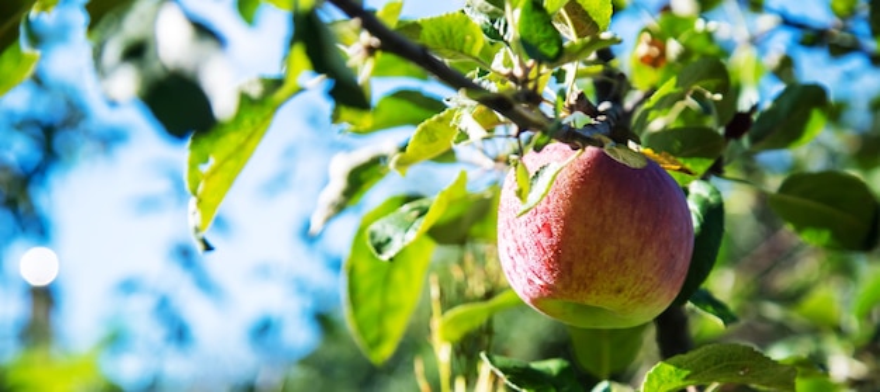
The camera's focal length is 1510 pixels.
If you measured straight from the ripe apple at pixel (596,240) to the sunlit leaf at pixel (225,156) with a ruler, what would you get? Answer in inches.
Answer: That's roughly 5.5 inches.
What gripper opening do I need for the ripe apple at pixel (596,240)? Answer in inches.
Answer: The ripe apple at pixel (596,240): about 2.7 inches.
The ripe apple at pixel (596,240) or the green leaf at pixel (383,288), farther from camera?
Answer: That would be the green leaf.
